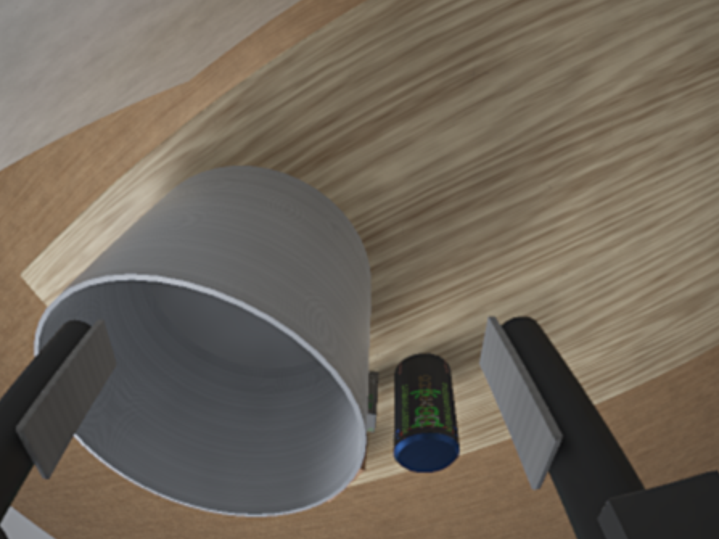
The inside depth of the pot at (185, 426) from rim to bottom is 19.4 cm.
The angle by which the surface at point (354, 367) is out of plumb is 1°.
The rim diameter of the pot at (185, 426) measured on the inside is 25.0 cm.
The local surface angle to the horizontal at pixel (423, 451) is 0°.
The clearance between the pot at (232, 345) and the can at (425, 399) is 6.2 cm.
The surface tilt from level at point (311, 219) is 89°.
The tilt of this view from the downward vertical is 31°.
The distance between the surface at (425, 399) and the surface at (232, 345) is 22.8 cm.
